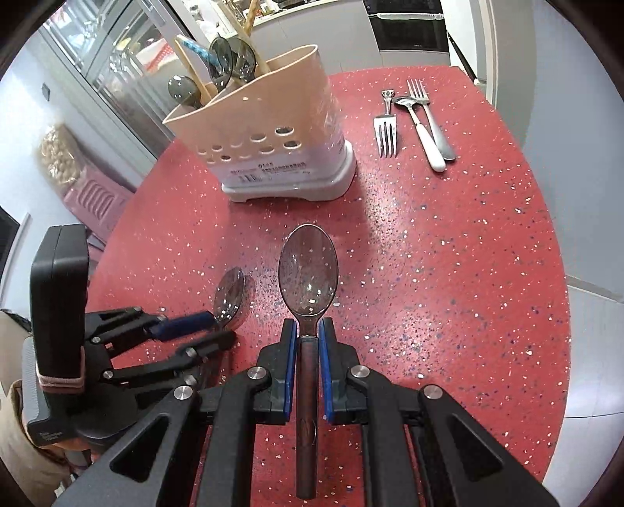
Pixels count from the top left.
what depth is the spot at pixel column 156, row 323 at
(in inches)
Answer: 6.5 in
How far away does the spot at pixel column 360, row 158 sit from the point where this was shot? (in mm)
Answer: 239 mm
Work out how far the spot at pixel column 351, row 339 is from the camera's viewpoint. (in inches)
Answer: 6.3 in
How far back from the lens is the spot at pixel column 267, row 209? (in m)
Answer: 0.251 m
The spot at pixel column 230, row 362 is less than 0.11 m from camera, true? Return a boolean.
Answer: false
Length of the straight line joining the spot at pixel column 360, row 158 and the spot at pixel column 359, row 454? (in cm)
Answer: 27.1 cm
